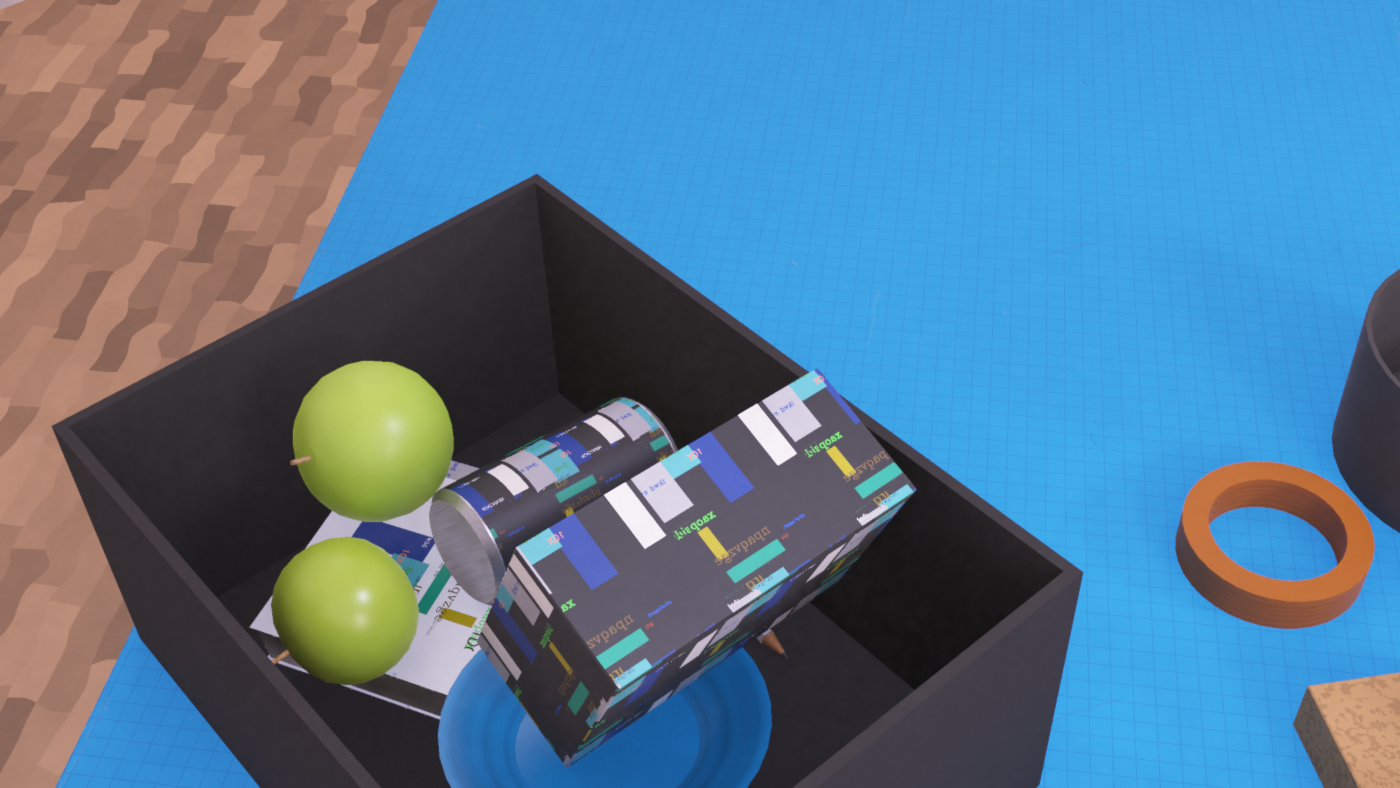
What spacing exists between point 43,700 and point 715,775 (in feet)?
4.065

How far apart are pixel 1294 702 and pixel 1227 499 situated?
13.5 centimetres

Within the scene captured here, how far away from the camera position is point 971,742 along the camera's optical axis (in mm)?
768

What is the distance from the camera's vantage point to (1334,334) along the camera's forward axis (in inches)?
43.53

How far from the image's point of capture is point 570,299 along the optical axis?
1002 millimetres

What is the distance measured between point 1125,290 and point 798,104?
0.309 meters

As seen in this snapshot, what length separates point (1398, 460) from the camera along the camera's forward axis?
0.957 metres

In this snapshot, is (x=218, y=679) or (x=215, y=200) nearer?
(x=218, y=679)

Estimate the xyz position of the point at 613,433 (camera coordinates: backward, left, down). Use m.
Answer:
(-0.876, 0.045, 0.020)

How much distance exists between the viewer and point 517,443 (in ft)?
3.443

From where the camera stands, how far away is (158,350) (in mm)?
2169

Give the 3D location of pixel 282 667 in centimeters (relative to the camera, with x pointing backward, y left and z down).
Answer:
(-93.1, 23.0, 15.0)

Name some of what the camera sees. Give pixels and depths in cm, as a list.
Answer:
- box [688, 563]: 71.3 cm

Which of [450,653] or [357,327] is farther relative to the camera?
[357,327]

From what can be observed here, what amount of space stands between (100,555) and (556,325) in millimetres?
1092

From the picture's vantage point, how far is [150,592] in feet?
2.776

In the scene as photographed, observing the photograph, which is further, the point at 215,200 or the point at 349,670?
the point at 215,200

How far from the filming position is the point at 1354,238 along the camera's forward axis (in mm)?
1175
